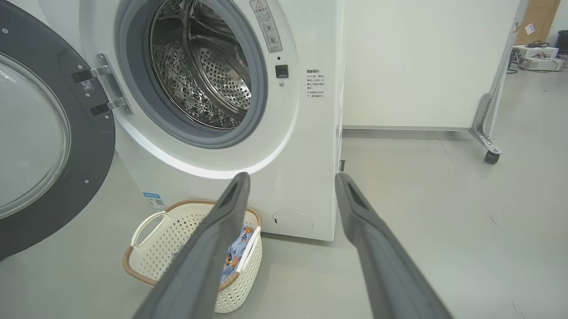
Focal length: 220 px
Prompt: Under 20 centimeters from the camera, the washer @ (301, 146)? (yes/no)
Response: No

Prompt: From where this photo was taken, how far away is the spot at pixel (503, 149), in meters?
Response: Around 0.839 meters

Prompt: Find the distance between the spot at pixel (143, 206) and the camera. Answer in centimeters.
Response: Around 78.9 centimeters

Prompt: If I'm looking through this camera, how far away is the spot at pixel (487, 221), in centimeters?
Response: Around 57.3 centimeters

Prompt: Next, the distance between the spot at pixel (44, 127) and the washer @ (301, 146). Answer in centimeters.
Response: Around 44.4 centimeters

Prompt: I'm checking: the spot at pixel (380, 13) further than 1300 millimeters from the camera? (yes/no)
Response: No

